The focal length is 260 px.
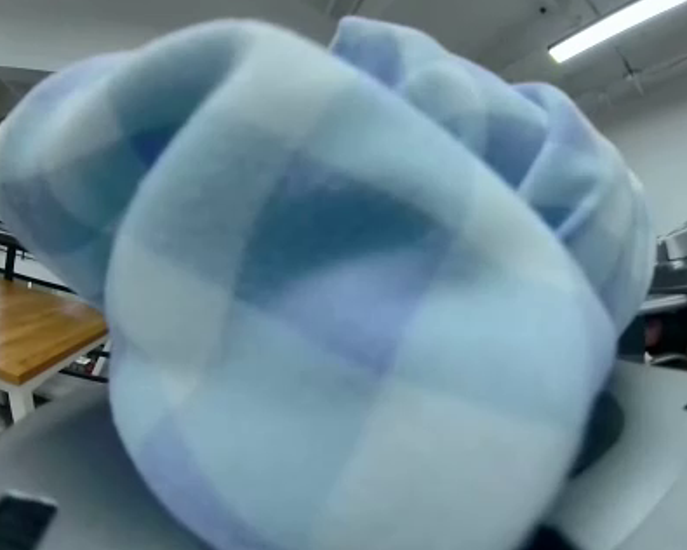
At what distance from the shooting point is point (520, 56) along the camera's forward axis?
1.568 metres

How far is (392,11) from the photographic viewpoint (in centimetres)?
165.0

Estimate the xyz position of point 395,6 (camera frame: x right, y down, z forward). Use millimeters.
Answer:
(374, -2426, 1586)

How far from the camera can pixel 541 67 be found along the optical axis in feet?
5.207

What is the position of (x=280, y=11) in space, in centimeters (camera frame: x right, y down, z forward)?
(-65.0, -215.8, 154.6)

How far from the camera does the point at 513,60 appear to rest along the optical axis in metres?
1.636

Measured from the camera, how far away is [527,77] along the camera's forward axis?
1782mm

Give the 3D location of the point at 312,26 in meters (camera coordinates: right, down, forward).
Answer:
(-0.371, -2.086, 1.659)

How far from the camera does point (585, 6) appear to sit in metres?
0.797

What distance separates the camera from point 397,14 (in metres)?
1.675

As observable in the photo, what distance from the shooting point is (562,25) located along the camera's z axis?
107.3 centimetres

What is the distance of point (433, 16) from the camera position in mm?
1597
